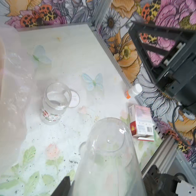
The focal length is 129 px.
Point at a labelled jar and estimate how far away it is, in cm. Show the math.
Position in the image: (53, 105)
Edge pixels: (42, 99), (67, 107)
Size in the image = sqrt((67 - 42)^2 + (107 - 99)^2) = 26 px
Physical size ≈ 6.2 cm
Distance = focal length * physical size / size in the image = 129 * 6.2 / 26 = 30.8 cm
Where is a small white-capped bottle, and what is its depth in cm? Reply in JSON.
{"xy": [133, 91], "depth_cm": 60.2}
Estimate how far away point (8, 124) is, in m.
0.165
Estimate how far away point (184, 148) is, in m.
0.712
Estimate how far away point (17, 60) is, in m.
0.192
